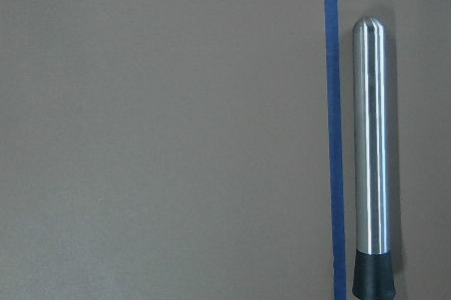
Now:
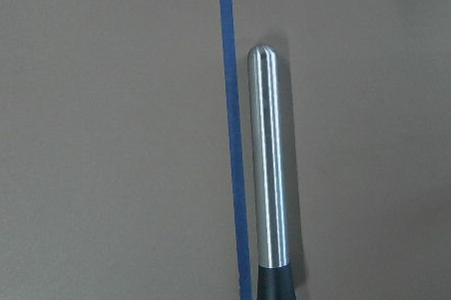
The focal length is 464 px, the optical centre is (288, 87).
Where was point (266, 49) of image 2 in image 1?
[374, 22]
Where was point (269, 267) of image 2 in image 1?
[369, 253]
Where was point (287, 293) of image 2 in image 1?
[387, 282]
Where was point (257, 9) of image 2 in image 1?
out of view
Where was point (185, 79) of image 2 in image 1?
[284, 52]
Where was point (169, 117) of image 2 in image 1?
[267, 91]
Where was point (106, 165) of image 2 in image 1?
[202, 139]
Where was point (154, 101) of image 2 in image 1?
[252, 74]
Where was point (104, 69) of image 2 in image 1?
[203, 39]
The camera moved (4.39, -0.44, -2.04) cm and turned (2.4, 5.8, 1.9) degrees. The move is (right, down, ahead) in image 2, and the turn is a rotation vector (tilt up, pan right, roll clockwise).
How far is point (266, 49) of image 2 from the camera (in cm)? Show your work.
Same point in image 1: (374, 22)
Lens distortion: small
Without the rotation = (374, 22) rotated by (-2.4, -5.8, -1.9) degrees = (324, 40)
Parallax in x = 324 − 266 = 58 px
Pixels from centre = 324 − 288 = 36 px
Depth = (focal length × move right − pixels from centre × move ahead) ÷ parallax = (464 × 4.39 − 36 × (-2.04)) ÷ 58 = (2036.96 − (-73.44)) ÷ 58 = 2110.4 ÷ 58 = 36.4 cm
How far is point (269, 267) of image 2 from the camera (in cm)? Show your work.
Same point in image 1: (369, 253)
Lens distortion: small
Without the rotation = (369, 253) rotated by (-2.4, -5.8, -1.9) degrees = (328, 271)
Parallax in x = 328 − 269 = 59 px
Pixels from centre = 328 − 288 = 40 px
Depth = (focal length × move right − pixels from centre × move ahead) ÷ parallax = (464 × 4.39 − 40 × (-2.04)) ÷ 59 = (2036.96 − (-81.6)) ÷ 59 = 2118.56 ÷ 59 = 35.9 cm
